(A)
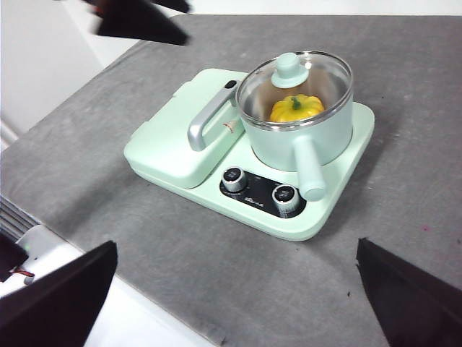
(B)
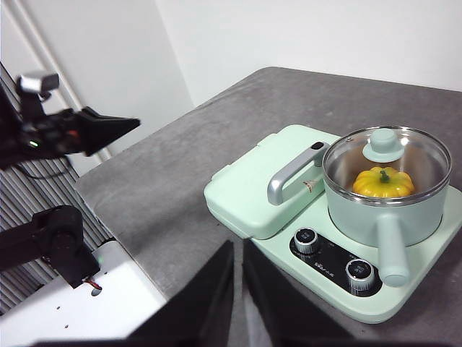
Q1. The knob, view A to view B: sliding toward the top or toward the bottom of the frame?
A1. toward the bottom

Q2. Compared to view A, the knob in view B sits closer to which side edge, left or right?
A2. right

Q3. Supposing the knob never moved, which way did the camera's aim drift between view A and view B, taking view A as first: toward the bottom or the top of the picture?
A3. the top

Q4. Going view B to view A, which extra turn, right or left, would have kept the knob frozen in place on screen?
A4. left

